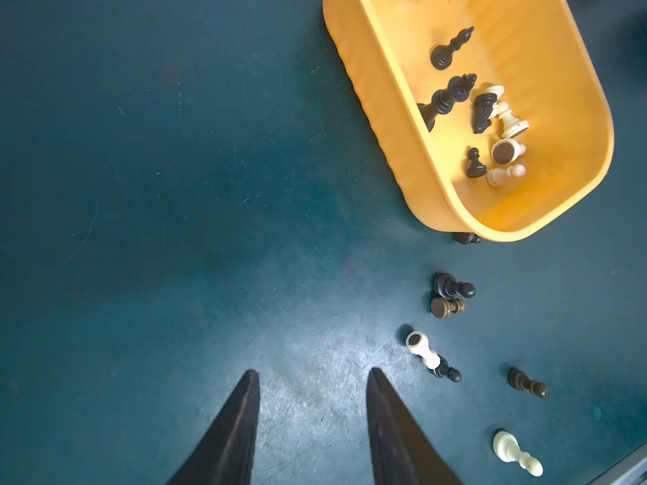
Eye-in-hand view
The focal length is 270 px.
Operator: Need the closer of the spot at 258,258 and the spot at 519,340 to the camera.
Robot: the spot at 258,258
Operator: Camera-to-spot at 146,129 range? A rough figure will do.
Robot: 18 cm
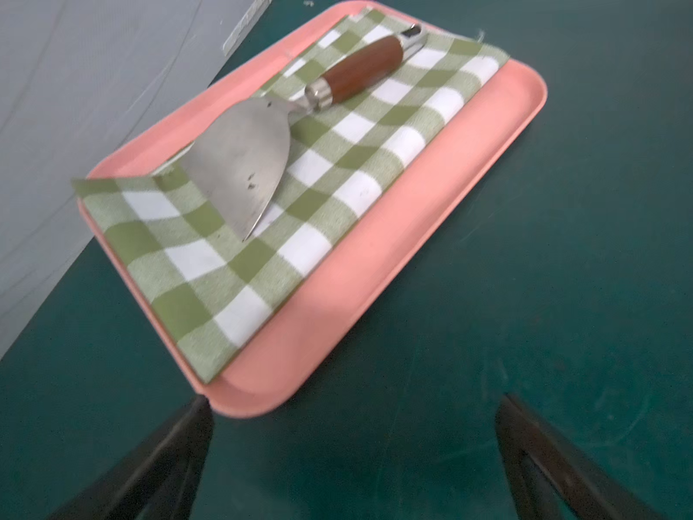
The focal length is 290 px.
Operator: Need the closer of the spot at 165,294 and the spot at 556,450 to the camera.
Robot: the spot at 556,450
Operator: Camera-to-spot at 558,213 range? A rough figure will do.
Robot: 18 cm
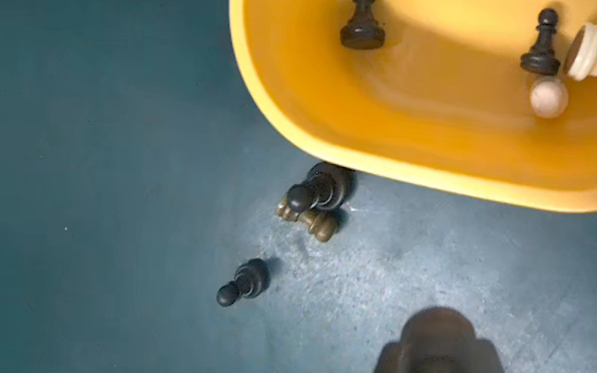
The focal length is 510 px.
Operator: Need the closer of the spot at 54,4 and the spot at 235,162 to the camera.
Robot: the spot at 235,162
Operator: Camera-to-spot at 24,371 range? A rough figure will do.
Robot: 37 cm
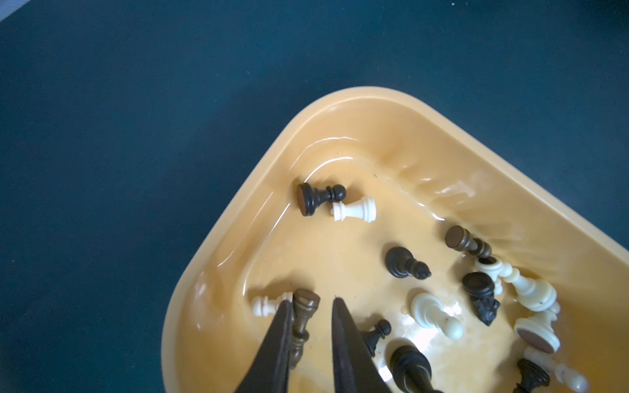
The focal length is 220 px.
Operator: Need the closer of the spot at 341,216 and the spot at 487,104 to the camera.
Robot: the spot at 341,216
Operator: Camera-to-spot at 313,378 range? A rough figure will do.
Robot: 14 cm
